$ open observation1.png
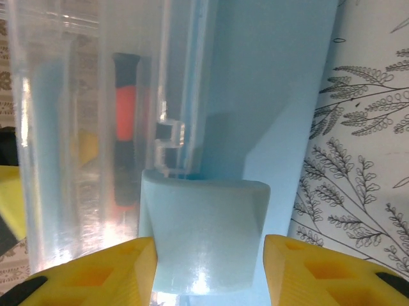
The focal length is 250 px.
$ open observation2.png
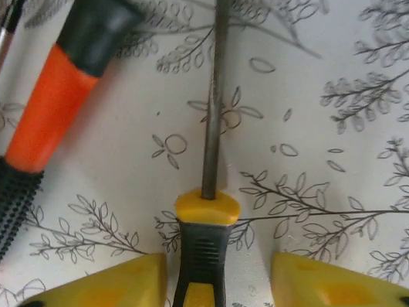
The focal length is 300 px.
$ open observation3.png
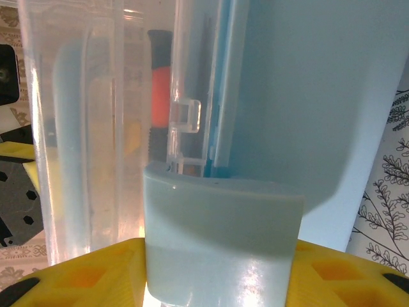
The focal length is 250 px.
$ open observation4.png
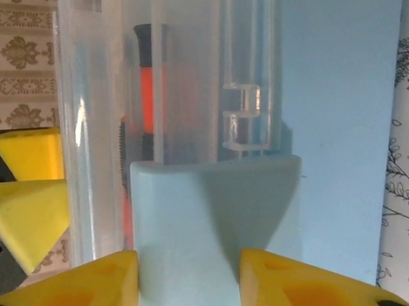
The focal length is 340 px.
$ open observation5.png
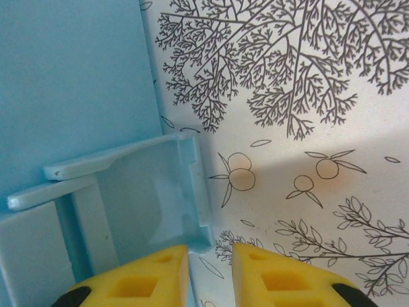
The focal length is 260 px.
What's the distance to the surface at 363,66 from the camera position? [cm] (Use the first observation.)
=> 11.6 centimeters
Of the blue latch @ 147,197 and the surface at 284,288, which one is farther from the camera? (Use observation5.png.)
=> the blue latch @ 147,197
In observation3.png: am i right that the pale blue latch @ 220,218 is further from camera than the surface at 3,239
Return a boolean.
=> false
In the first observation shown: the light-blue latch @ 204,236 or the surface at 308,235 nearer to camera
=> the light-blue latch @ 204,236
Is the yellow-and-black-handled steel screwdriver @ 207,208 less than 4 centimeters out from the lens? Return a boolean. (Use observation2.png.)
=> false
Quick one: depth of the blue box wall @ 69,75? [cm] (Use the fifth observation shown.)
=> 8.1 centimeters
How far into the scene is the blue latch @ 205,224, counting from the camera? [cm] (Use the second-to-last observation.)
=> 9.0 centimeters
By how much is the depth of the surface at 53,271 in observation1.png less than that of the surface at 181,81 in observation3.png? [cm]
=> 2.7 centimeters
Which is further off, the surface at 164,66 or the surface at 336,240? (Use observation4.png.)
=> the surface at 336,240
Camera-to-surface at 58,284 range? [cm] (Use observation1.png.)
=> 6.0 centimeters
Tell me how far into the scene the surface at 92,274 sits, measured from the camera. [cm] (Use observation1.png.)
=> 7.1 centimeters
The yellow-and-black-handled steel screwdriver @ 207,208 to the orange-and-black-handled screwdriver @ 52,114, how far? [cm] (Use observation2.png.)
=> 4.4 centimeters
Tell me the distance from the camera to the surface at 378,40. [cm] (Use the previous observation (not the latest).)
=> 13.2 centimeters
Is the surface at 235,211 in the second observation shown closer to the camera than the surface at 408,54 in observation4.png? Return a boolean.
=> true
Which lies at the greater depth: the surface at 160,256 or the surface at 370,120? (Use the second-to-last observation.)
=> the surface at 370,120
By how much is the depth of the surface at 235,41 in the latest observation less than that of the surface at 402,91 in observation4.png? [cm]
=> 5.8 centimeters
